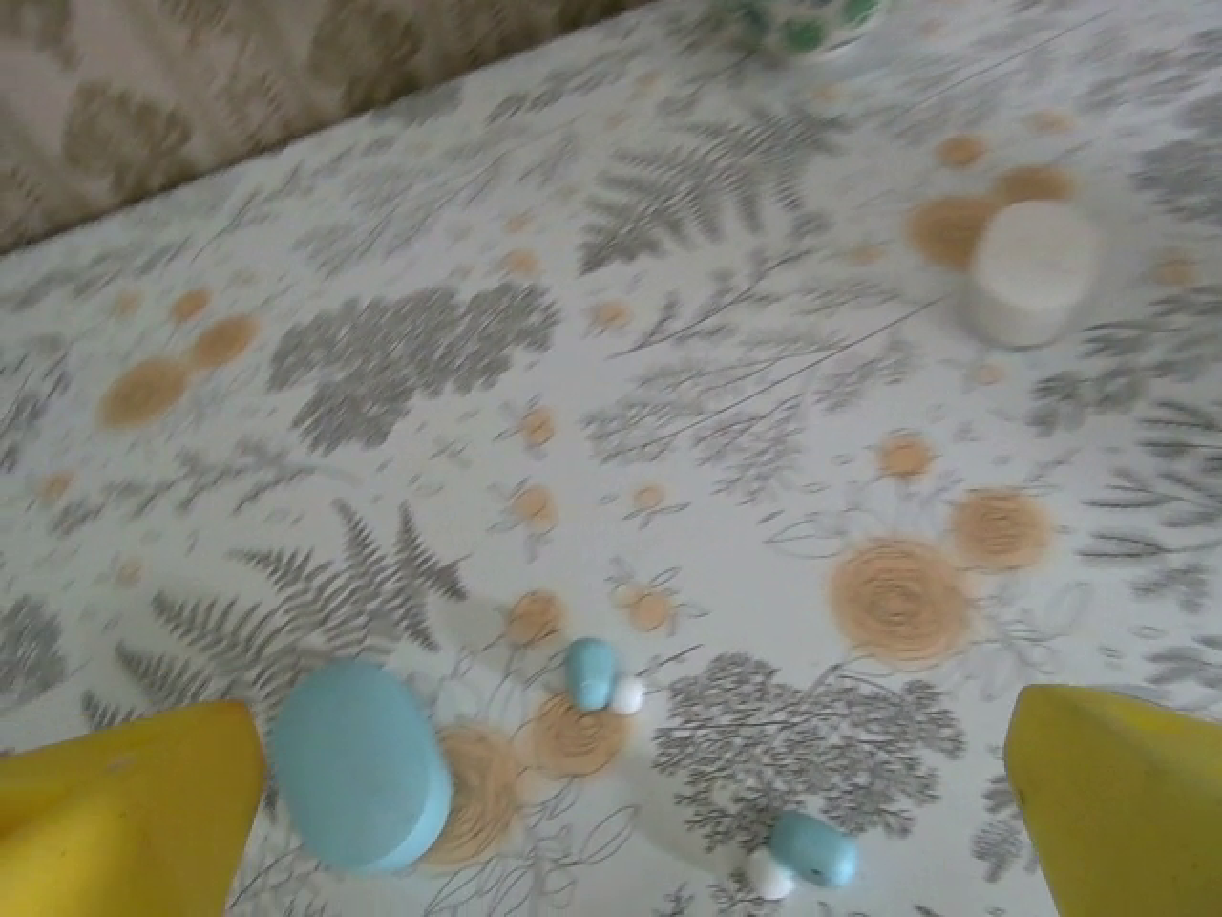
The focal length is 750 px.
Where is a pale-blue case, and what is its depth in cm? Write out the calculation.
Position in the image: (359, 765)
Opposite edges: (311, 673), (408, 866)
Size in pixels = sqrt((408 - 311)^2 + (866 - 673)^2) = 216 px
Actual size ≈ 6.1 cm
Distance = focal length * actual size / size in pixels = 750 * 6.1 / 216 = 21.2 cm
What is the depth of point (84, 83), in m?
0.388
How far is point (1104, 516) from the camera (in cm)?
23.7
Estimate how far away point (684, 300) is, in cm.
31.6
